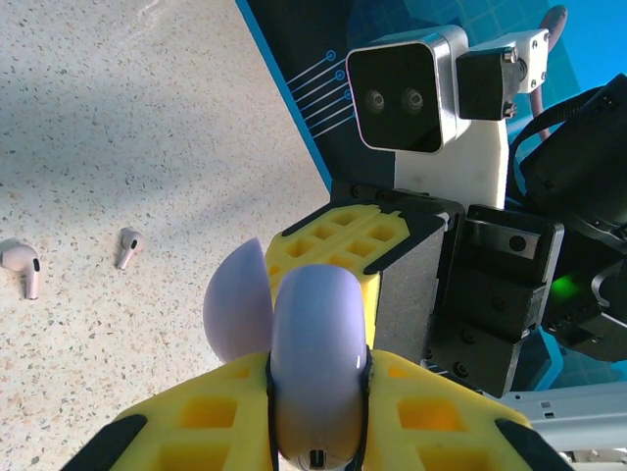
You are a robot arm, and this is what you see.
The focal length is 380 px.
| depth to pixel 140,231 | 30.9 cm |
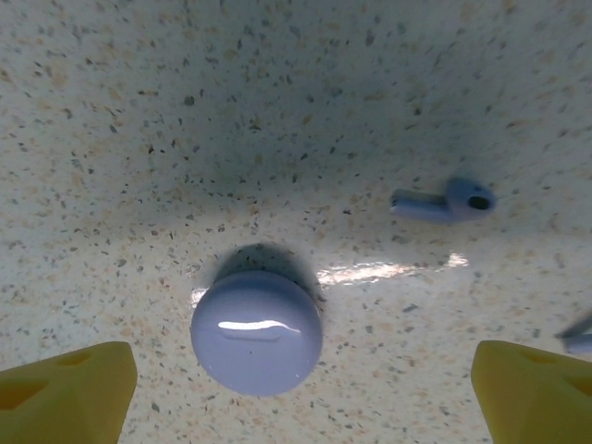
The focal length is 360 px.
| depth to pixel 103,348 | 8.5 cm |
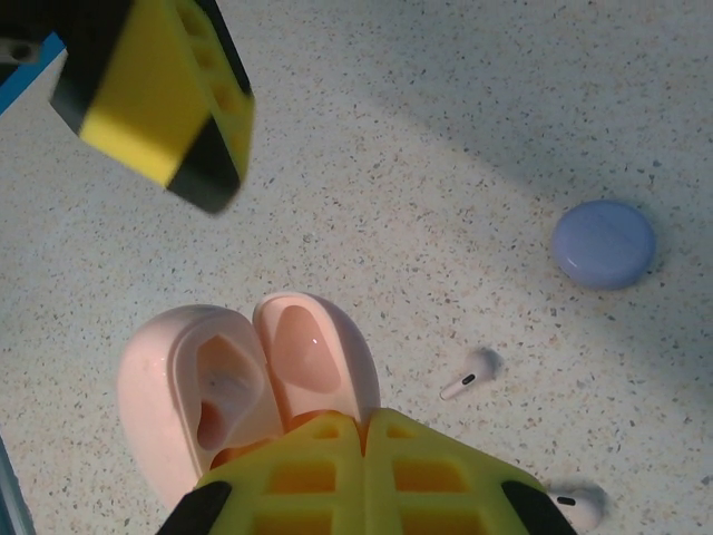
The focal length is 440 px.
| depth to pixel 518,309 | 24.7 cm |
